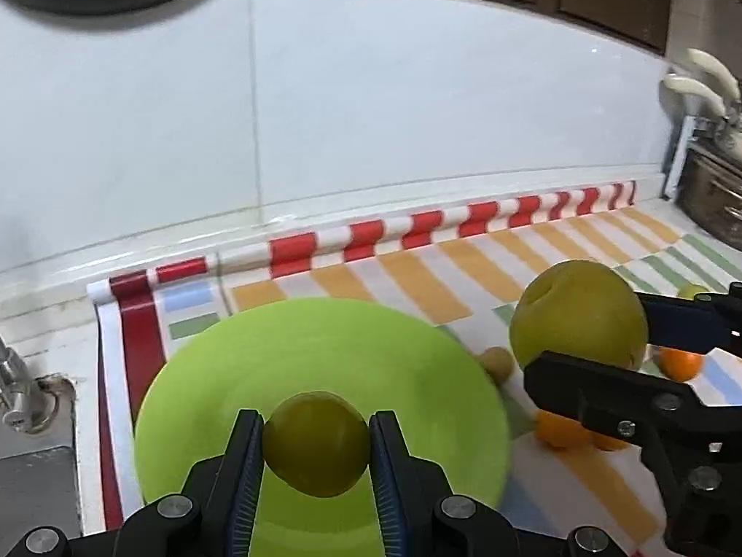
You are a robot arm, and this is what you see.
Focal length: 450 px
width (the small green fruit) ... 3.0 centimetres
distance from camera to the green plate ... 27.6 centimetres
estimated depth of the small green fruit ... 11.0 centimetres
